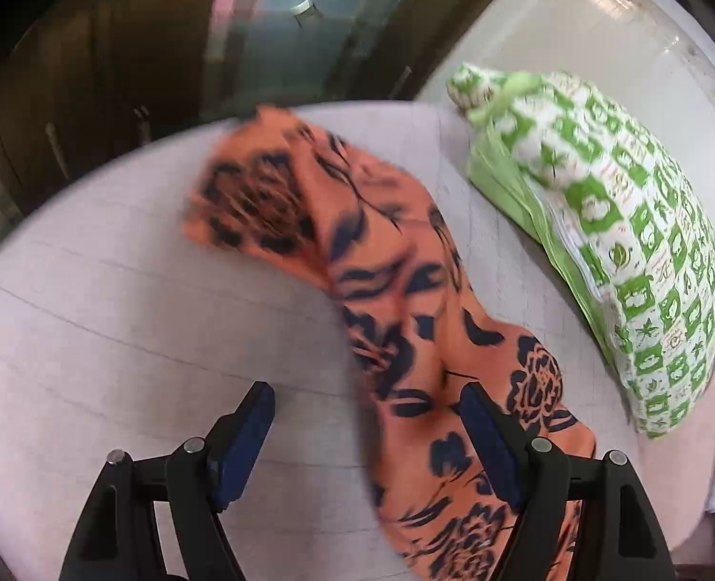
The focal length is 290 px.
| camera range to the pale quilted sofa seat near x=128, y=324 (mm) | 101 |
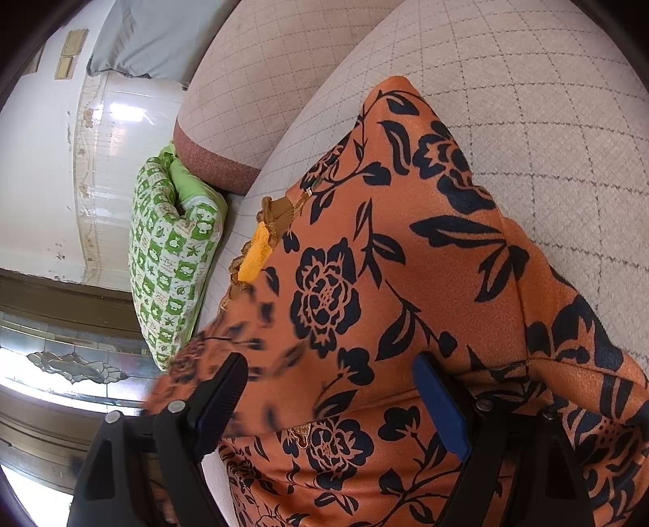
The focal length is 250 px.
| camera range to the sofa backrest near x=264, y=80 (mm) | 278 |
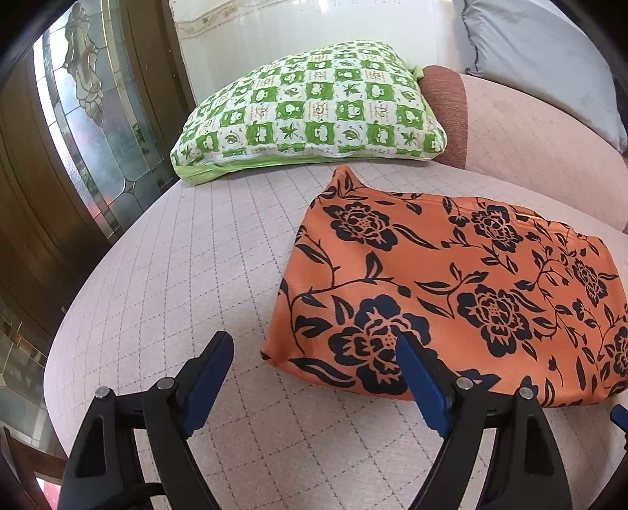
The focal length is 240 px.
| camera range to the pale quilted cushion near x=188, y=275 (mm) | 260 |
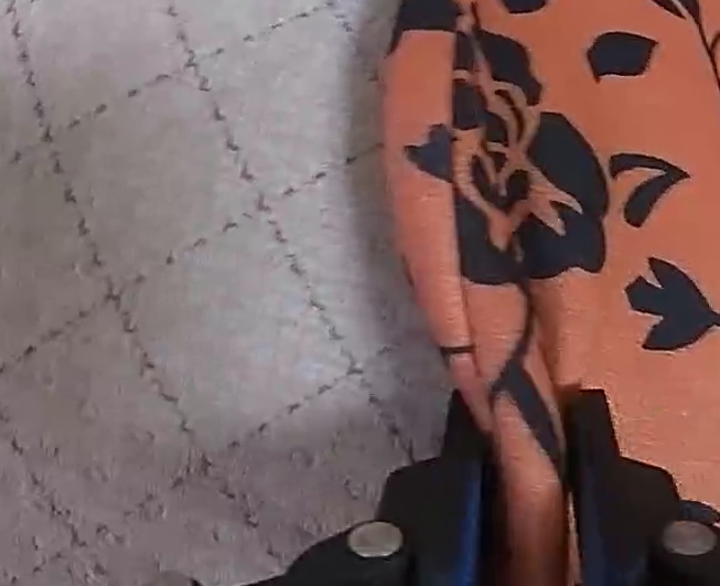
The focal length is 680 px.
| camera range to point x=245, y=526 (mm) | 120 |
